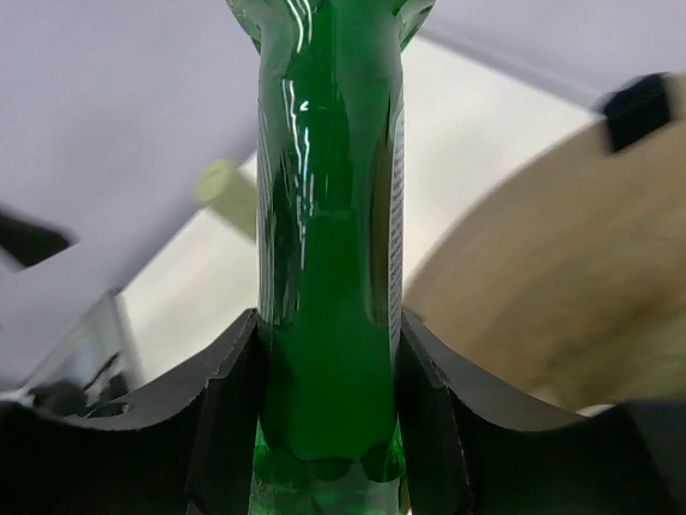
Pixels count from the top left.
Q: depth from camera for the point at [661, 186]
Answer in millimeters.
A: 294 millimeters
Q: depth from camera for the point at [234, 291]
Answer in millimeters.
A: 716 millimeters
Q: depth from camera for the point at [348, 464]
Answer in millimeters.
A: 114 millimeters
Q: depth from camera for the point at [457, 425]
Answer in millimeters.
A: 74 millimeters
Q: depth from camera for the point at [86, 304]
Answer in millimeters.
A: 900 millimeters
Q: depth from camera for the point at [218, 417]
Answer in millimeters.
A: 85 millimeters
